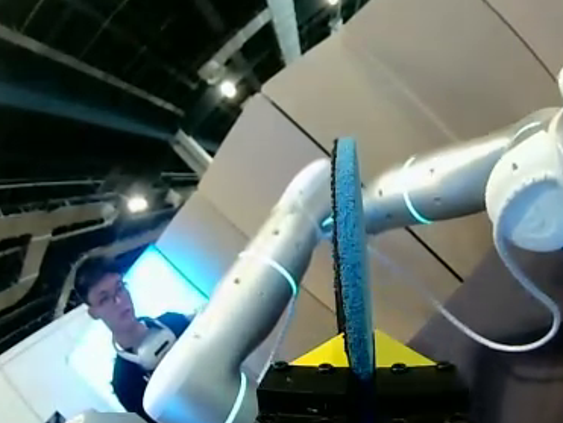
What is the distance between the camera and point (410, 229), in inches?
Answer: about 64.4in
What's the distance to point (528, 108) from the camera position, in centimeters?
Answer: about 147.4cm
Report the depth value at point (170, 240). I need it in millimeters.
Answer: about 2098mm
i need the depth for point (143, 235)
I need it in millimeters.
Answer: about 6854mm
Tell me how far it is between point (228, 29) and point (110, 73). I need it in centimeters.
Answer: about 249.0cm
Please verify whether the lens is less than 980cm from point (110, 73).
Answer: yes
